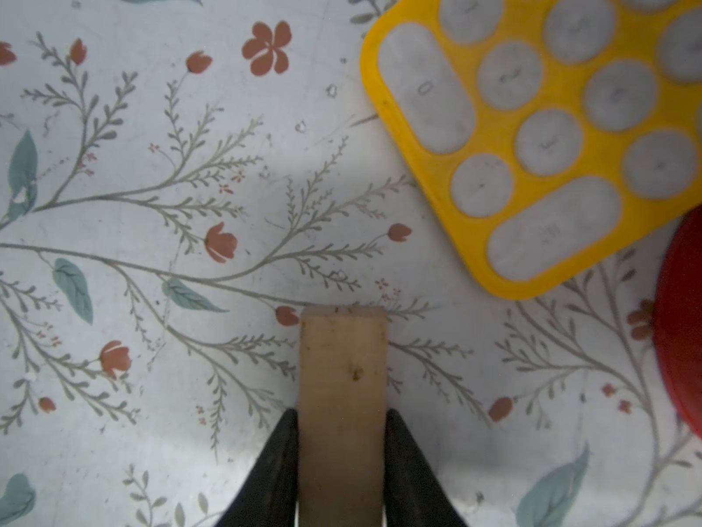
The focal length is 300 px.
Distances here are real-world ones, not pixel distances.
measured distance the spot at x=522, y=427 to the spot at x=4, y=208: 0.188 meters
depth of the tan plank located at x=342, y=356: 0.082 meters
the yellow calculator located at x=575, y=136 depth estimate: 0.078 meters
lens-to-floral mat located at x=119, y=136 distance: 0.096 meters
the spot at x=4, y=208 camera depth: 0.099 meters
distance from the yellow calculator located at x=575, y=136 to the tan plank located at x=342, y=356: 0.083 meters
